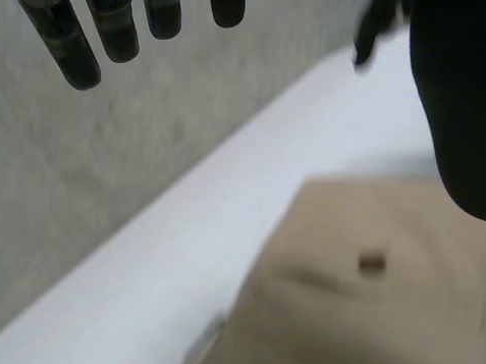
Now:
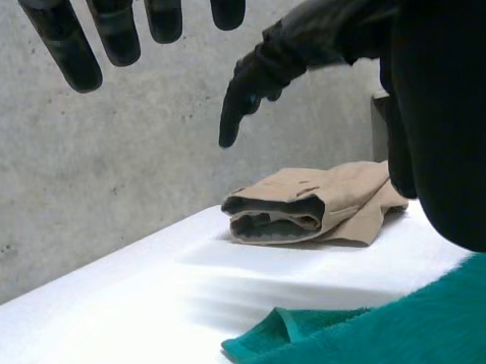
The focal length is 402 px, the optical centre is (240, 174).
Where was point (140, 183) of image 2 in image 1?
[260, 47]
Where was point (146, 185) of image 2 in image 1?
[266, 48]
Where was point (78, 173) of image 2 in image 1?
[209, 50]
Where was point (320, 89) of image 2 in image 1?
out of view
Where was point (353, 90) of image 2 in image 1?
out of view
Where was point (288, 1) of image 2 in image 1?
out of view
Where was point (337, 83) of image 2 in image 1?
out of view
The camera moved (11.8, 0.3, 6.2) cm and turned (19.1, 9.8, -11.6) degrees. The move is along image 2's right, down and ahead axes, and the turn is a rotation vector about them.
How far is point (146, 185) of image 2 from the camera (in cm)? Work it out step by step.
In image 1: (266, 48)
Lens distortion: small
Corrected for the turn = (266, 48) rotated by (-19.1, -9.8, 11.6) degrees = (208, 186)
Parallax in x = 208 - 146 = 62 px
Pixels from centre = 208 - 240 = -32 px
Depth = (focal length * move right - pixels from centre * move ahead) / parallax = (402 * 11.8 - (-32) * 6.2) / 62 = (4743.6 - (-198.4)) / 62 = 4942 / 62 = 79.7 cm
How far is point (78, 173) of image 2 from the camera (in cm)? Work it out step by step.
In image 1: (209, 50)
Lens distortion: small
Corrected for the turn = (209, 50) rotated by (-19.1, -9.8, 11.6) degrees = (153, 175)
Parallax in x = 153 - 78 = 75 px
Pixels from centre = 153 - 240 = -87 px
Depth = (focal length * move right - pixels from centre * move ahead) / parallax = (402 * 11.8 - (-87) * 6.2) / 75 = (4743.6 - (-539.4)) / 75 = 5283 / 75 = 70.4 cm
